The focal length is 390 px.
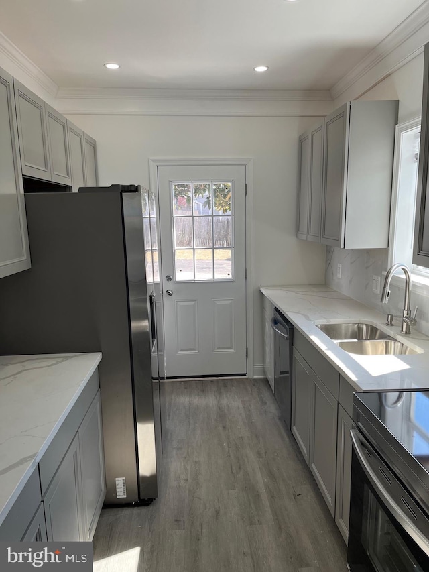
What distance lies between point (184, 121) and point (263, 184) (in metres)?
0.91

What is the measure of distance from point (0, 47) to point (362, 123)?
2284 mm

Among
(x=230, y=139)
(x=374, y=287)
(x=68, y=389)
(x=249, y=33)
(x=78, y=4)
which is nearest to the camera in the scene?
(x=68, y=389)

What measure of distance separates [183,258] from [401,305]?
1.96 meters

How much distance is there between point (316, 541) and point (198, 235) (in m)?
2.55

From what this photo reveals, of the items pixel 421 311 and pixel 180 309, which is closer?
pixel 421 311

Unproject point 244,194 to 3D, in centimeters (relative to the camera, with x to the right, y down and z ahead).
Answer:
(28, -85, 368)

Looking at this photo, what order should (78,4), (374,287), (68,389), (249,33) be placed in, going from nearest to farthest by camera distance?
(68,389)
(78,4)
(249,33)
(374,287)

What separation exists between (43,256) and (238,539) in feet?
5.72

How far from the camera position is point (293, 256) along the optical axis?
3.83m

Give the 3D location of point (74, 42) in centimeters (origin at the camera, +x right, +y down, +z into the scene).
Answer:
(-86, -150, 244)

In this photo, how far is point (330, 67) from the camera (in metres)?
2.94

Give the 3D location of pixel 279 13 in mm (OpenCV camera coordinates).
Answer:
(347, -1465, 2121)

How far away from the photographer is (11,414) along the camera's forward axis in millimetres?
1471

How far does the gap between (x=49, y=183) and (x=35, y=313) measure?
95 cm

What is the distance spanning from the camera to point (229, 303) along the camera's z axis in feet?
12.6

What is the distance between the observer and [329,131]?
2852 millimetres

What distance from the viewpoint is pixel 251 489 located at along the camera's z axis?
2.37 meters

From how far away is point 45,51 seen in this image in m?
2.57

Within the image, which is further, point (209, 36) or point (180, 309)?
point (180, 309)

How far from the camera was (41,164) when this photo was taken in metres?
2.19

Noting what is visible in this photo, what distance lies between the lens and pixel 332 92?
3.49 m

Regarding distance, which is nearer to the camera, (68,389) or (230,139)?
(68,389)
